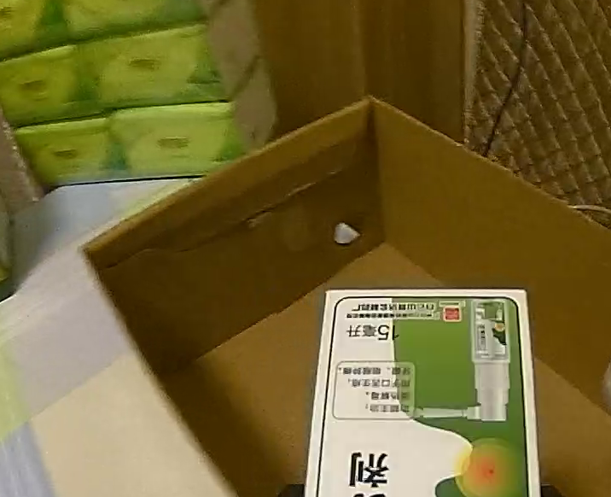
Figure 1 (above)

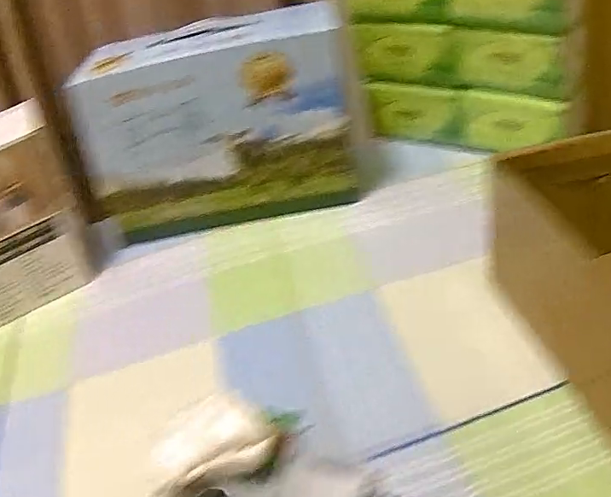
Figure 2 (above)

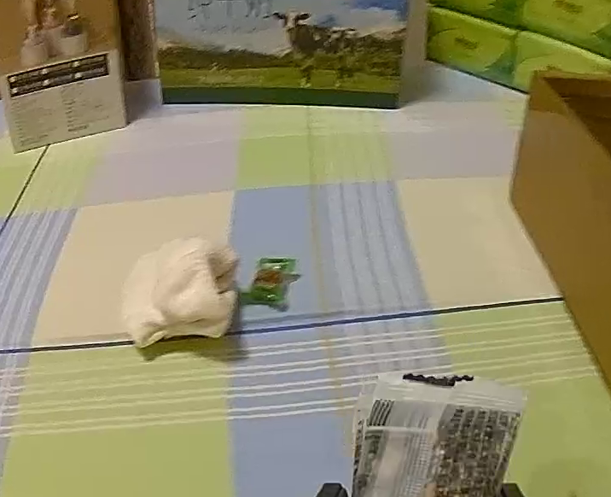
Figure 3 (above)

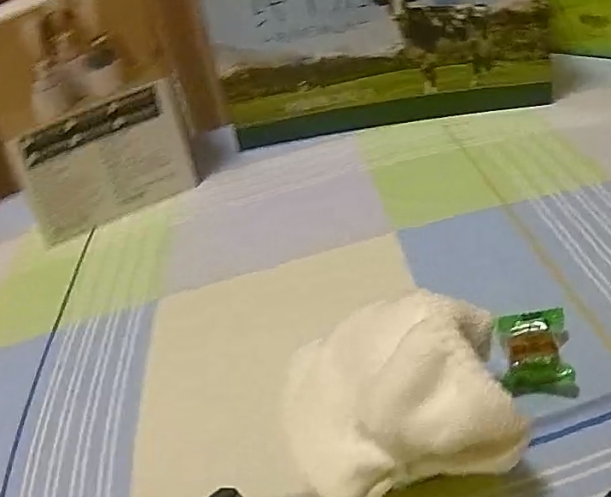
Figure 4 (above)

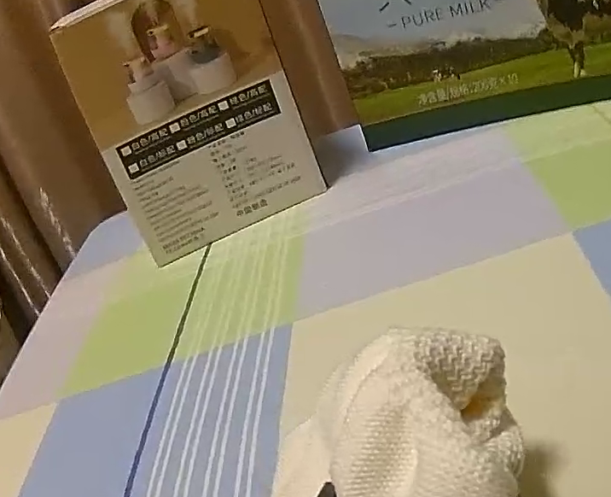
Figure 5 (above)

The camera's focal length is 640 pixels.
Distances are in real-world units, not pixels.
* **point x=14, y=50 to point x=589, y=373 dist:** 1.400 metres
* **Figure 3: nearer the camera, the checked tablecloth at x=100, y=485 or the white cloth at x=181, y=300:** The checked tablecloth
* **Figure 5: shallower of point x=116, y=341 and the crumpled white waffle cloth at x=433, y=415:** The crumpled white waffle cloth at x=433, y=415
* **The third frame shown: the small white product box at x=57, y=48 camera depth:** 0.612 metres
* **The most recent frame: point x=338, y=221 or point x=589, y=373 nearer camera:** Point x=589, y=373
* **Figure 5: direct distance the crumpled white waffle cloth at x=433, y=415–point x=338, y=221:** 0.281 metres
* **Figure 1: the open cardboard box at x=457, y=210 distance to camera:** 0.403 metres
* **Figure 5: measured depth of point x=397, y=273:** 0.327 metres
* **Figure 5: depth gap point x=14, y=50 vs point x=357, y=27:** 0.831 metres
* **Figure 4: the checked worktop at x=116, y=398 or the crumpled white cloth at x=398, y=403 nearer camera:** The crumpled white cloth
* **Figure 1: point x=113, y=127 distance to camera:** 0.603 metres
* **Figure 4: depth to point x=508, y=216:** 0.371 metres
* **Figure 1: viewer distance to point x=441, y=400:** 0.146 metres
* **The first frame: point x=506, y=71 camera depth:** 0.820 metres
